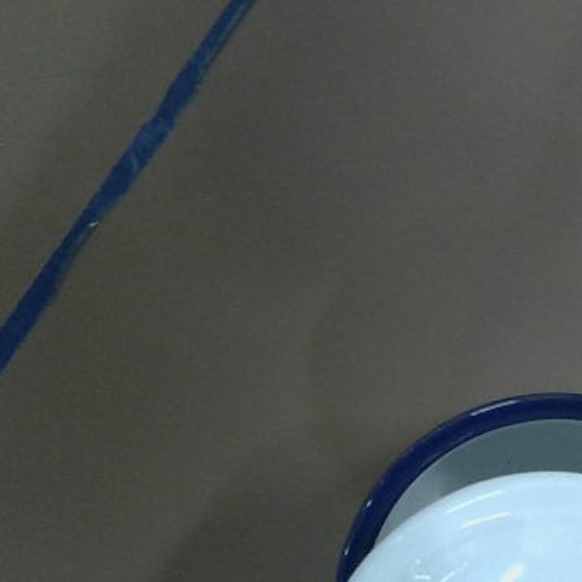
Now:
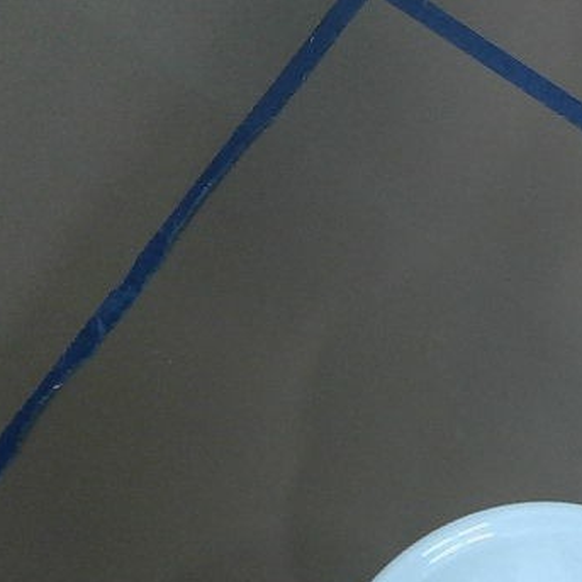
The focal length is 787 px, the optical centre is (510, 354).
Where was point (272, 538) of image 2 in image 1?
[315, 381]
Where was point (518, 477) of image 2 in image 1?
[566, 322]
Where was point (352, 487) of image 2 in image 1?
[395, 330]
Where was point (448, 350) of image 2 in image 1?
[494, 189]
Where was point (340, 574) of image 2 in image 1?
[384, 417]
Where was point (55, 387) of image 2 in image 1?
[91, 225]
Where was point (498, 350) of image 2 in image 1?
[546, 189]
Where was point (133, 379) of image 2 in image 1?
[169, 217]
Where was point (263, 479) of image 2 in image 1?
[305, 321]
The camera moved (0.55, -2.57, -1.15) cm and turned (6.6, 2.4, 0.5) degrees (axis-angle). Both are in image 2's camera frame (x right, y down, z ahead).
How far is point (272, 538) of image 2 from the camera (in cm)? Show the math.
Match in image 1: (315, 381)
Lens distortion: small
Without the rotation = (315, 381) rotated by (-6.6, -2.4, -0.5) degrees = (278, 475)
Disparity in y = 475 − 538 = -63 px
Pixels from centre = 475 − 354 = 121 px
Depth = (focal length × move down − pixels from centre × move ahead) ÷ disparity = (787 × (-2.57) − 121 × (-1.15)) ÷ (-63) = (-2022.59 − (-139.15)) ÷ (-63) = -1883.44 ÷ (-63) = 29.9 cm
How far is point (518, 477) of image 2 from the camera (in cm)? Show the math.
Match in image 1: (566, 322)
Lens distortion: small
Without the rotation = (566, 322) rotated by (-6.6, -2.4, -0.5) degrees = (533, 412)
Disparity in y = 412 − 477 = -65 px
Pixels from centre = 412 − 354 = 58 px
Depth = (focal length × move down − pixels from centre × move ahead) ÷ disparity = (787 × (-2.57) − 58 × (-1.15)) ÷ (-65) = (-2022.59 − (-66.7)) ÷ (-65) = -1955.89 ÷ (-65) = 30.1 cm
